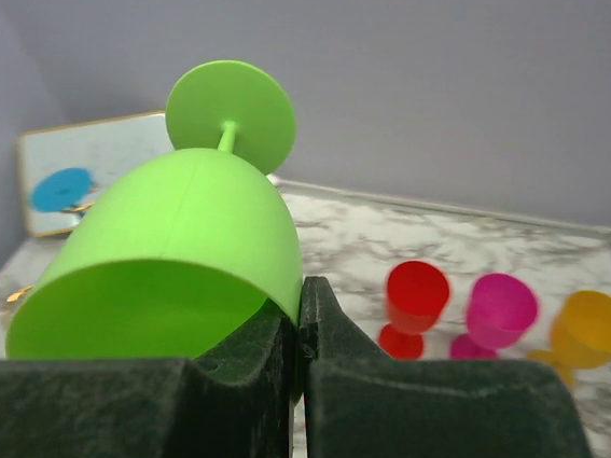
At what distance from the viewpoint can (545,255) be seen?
753mm

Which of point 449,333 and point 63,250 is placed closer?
point 63,250

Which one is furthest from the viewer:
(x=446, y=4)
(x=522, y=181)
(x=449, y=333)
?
(x=522, y=181)

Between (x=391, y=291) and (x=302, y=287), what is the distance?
43.4cm

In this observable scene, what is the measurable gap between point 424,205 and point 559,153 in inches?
10.12

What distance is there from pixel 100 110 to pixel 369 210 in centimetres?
61.0

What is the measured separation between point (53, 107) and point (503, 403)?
108.0 centimetres

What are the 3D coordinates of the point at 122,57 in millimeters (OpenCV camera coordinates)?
(-341, -319, 798)

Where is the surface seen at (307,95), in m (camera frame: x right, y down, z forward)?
(0.004, -0.237, 0.753)

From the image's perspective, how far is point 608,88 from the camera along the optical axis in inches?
23.83

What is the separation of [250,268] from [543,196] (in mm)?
824

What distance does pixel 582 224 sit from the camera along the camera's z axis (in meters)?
0.80

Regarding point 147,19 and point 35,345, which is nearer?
point 35,345

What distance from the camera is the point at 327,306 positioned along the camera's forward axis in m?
0.11

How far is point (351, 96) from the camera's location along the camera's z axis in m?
0.73

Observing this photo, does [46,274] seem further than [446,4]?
No

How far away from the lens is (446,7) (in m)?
0.58

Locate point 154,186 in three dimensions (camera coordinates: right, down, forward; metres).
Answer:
(-0.043, -0.012, 0.124)

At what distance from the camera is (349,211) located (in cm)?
84.8

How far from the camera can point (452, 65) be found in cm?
64.3

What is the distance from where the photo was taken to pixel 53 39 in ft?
2.65

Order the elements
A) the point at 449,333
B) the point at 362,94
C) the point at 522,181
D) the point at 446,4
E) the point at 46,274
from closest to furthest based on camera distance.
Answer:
the point at 46,274, the point at 446,4, the point at 449,333, the point at 362,94, the point at 522,181

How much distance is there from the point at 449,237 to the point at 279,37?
466 millimetres
